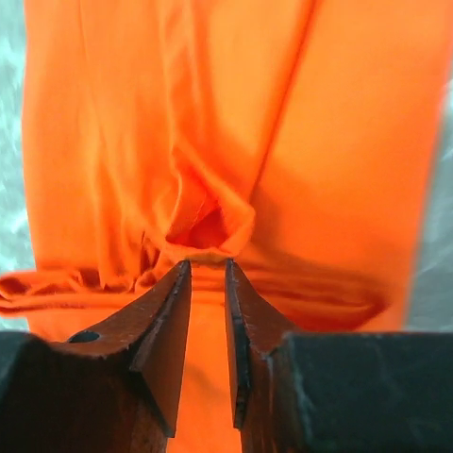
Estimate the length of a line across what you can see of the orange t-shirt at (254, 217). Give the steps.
True span ~ 19.9 cm
Edges: (25, 187), (415, 239)
Apparent span = sqrt((415 - 25)**2 + (239 - 187)**2) = 393 px
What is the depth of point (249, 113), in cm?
15.7
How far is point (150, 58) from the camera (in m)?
0.17
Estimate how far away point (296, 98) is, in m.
0.15
